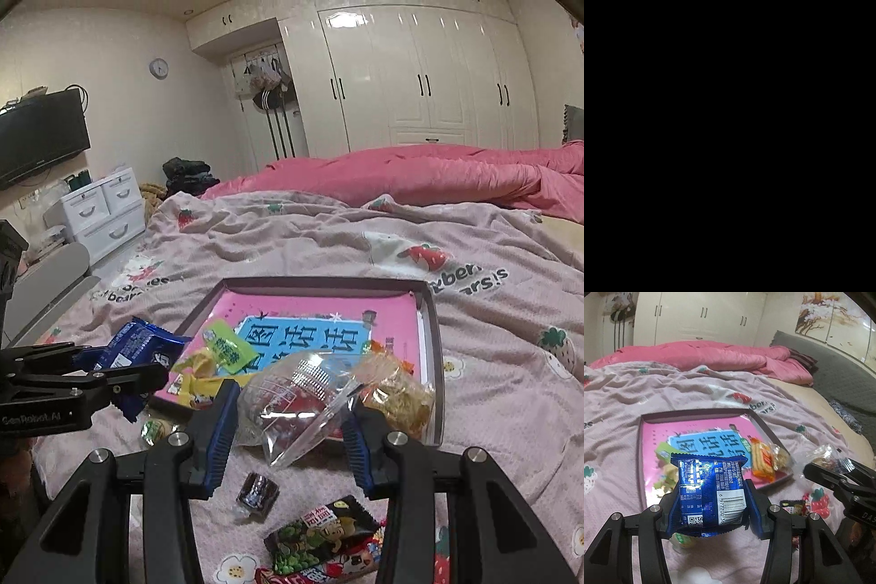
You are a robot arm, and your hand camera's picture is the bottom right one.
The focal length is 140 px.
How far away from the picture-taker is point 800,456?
341 millimetres

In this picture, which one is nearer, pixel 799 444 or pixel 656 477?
pixel 656 477

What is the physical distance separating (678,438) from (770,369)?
97.2 centimetres

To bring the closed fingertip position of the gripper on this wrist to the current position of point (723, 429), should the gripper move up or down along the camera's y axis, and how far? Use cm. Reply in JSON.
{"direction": "up", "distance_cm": 6.3}

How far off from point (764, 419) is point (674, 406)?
0.890ft

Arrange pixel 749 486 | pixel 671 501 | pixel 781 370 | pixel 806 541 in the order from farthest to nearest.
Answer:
1. pixel 781 370
2. pixel 749 486
3. pixel 671 501
4. pixel 806 541

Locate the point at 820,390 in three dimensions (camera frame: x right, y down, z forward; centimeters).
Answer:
(106.4, -56.6, 130.6)

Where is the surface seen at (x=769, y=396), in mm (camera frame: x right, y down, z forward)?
(173, -178, 557)

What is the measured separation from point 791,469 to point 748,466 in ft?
0.329

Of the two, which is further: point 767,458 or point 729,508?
point 767,458

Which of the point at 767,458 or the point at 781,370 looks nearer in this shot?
the point at 767,458

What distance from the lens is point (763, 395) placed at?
55.4cm

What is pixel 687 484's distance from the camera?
0.091 meters

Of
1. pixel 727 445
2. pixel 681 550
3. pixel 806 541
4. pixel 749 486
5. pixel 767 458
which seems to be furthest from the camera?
pixel 727 445

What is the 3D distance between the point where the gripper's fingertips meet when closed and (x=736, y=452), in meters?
0.172

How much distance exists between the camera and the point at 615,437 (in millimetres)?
220

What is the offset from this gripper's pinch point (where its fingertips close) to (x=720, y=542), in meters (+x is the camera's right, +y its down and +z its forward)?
(0.002, 0.108, 0.032)

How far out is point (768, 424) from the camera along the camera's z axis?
407 mm

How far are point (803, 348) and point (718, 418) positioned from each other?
185.2cm

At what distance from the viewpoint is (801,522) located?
2.60 inches

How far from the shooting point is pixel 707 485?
9.4 centimetres

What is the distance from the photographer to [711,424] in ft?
1.139

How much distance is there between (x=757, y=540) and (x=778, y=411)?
0.398 m

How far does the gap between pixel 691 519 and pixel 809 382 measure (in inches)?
64.60

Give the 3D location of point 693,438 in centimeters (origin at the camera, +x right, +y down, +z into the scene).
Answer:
(-8.0, 0.0, 29.7)

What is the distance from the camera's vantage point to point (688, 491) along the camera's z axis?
0.088 m

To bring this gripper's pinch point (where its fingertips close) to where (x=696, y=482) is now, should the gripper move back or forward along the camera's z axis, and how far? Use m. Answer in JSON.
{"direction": "back", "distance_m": 0.034}
